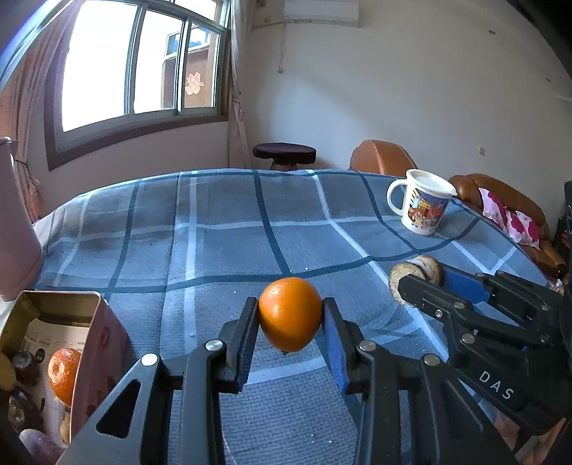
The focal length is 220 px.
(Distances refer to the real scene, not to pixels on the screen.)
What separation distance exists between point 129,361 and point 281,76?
8.688 ft

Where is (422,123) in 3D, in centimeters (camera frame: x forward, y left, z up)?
(183.0, -149.8, 137.2)

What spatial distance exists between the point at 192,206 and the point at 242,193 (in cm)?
8.1

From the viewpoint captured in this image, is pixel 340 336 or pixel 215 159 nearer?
pixel 340 336

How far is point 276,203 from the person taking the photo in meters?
0.339

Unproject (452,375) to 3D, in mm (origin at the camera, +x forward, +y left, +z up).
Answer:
(52, -59, -46)

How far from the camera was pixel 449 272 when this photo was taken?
128 mm

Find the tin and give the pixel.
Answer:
(97, 333)

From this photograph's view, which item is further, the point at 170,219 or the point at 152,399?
the point at 170,219

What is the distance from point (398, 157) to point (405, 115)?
1.261 meters

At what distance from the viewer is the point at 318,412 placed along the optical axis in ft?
0.384

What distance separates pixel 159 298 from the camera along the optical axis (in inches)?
7.40

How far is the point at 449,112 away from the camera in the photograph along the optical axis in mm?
1646

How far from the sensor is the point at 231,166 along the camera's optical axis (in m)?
2.292

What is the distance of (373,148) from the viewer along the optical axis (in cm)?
125.2

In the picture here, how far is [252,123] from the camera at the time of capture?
7.399 feet

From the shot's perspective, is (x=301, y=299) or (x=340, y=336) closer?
(x=340, y=336)

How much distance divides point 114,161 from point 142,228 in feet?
3.571
